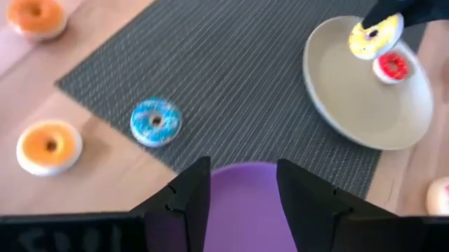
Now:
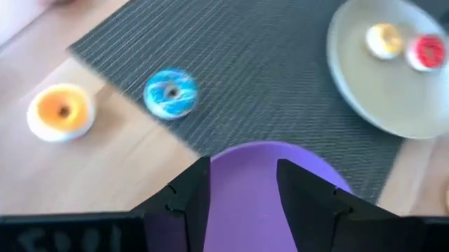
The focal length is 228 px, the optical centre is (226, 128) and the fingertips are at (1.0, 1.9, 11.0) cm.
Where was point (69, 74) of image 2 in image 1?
[56, 108]
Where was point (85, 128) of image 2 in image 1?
[73, 159]
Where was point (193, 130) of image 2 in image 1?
[179, 155]
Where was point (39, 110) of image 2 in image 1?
[27, 147]
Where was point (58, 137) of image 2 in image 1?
[47, 170]
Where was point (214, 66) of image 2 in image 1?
[196, 93]
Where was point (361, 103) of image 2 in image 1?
[337, 119]
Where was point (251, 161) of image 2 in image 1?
[239, 181]
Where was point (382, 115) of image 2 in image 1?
[358, 128]
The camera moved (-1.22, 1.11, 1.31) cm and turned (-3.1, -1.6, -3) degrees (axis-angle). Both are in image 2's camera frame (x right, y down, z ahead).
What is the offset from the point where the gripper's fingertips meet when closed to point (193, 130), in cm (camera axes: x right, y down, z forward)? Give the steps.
Same point in image 1: (179, 155)
Lens distortion: small
Without the rotation = (179, 155) rotated by (3.1, 1.6, 3) degrees = (185, 140)
Disparity in y = 140 - 130 = 10 px
Pixels from centre = 140 - 128 = 12 px
Depth = (focal length · move down - pixels from centre · move ahead) / disparity = (228 · 1.11 - 12 · 1.31) / 10 = (253.08 - 15.72) / 10 = 237.36 / 10 = 23.7 cm
Right of the camera = (x - centre x) · depth / focal length = (193 - 226) · 23.7 / 228 = -3.4 cm
Down from the camera = (y - centre y) · depth / focal length = (130 - 128) · 23.7 / 228 = 0.2 cm
Offset = (right, down, depth) - fingertips = (-3.4, 0.2, 23.7) - (1.0, 1.9, 11.0) = (-4.4, -1.7, 12.7) cm
Would the fingertips close on that exact spot? no
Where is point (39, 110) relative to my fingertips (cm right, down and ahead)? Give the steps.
Same point in image 1: (27, 147)
Lens distortion: small
Without the rotation = (27, 147) rotated by (3.1, 1.6, 3) degrees = (38, 124)
Disparity in y = 124 - 110 = 14 px
Pixels from centre = 124 - 128 = -4 px
Depth = (focal length · move down - pixels from centre · move ahead) / disparity = (228 · 1.11 - (-4) · 1.31) / 14 = (253.08 - (-5.24)) / 14 = 258.32 / 14 = 18.5 cm
Right of the camera ≈ -15.4 cm
Down from the camera ≈ -1.4 cm
Offset = (right, down, depth) - fingertips = (-15.4, -1.4, 18.5) - (1.0, 1.9, 11.0) = (-16.4, -3.3, 7.5) cm
Would the fingertips close on that exact spot? no
